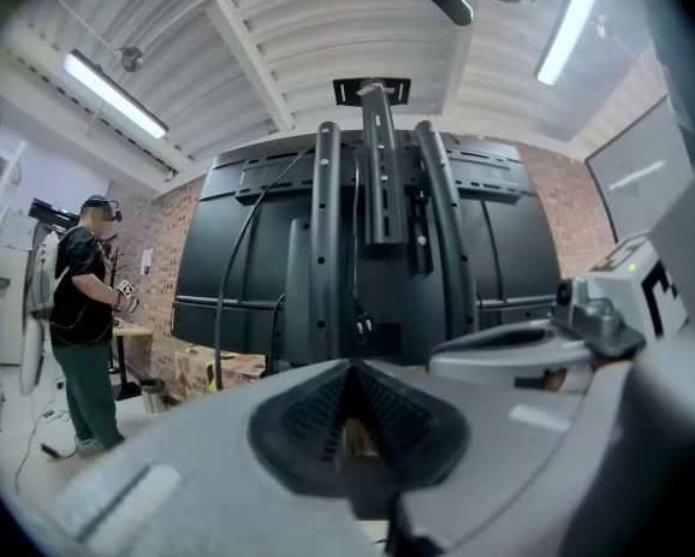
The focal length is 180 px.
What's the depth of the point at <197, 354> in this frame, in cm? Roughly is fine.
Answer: 72
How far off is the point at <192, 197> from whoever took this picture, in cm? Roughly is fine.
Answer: 139
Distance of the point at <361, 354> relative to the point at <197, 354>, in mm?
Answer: 912
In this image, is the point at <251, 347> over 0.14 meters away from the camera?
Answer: yep
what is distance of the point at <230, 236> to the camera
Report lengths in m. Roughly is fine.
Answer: 0.40
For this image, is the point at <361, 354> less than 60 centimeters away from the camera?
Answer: yep
